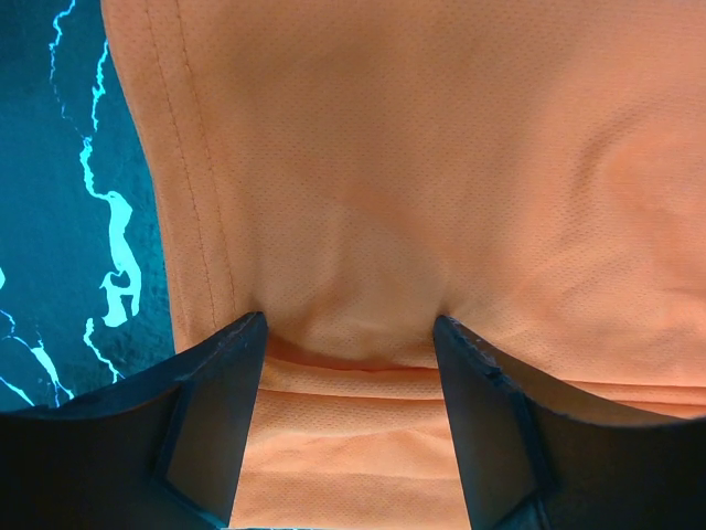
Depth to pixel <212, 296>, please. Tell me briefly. Along the camera's viewing axis, pixel <212, 296> is 145 millimetres out.
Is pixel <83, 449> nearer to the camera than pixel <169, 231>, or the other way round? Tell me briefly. Between pixel <83, 449> and pixel <169, 231>, the nearer to the camera turns out to be pixel <83, 449>.
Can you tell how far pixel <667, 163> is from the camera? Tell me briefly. Pixel <667, 163> appears at a camera distance of 123 millimetres.
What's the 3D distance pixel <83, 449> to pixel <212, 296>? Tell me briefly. A string stretched from pixel <83, 449> to pixel <212, 296> would measure 95 millimetres.
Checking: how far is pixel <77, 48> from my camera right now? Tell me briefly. The distance between the lens and pixel <77, 48> is 112 millimetres.
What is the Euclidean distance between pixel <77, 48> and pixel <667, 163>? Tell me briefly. The vector from pixel <77, 48> to pixel <667, 163> has a length of 166 millimetres.
